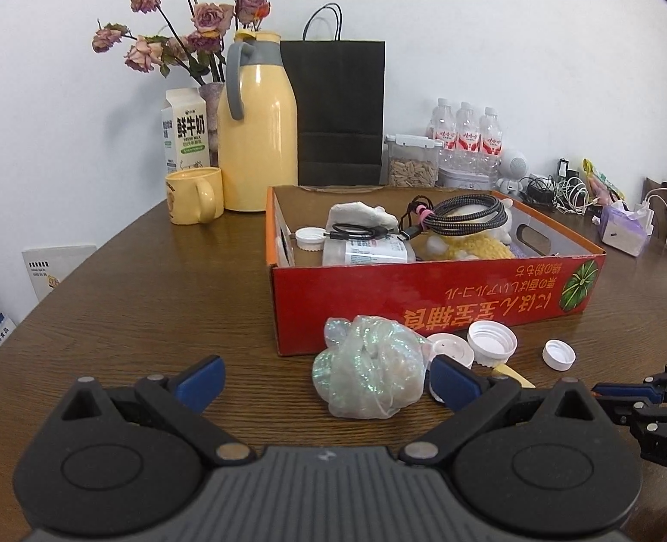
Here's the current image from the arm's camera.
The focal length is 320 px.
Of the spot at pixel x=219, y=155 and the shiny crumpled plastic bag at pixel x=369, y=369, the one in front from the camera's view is the shiny crumpled plastic bag at pixel x=369, y=369.
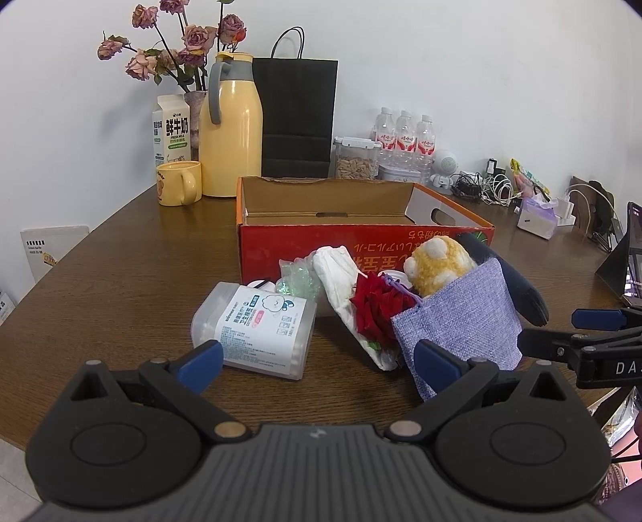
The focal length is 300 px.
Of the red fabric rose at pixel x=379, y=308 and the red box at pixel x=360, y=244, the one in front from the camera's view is the red fabric rose.
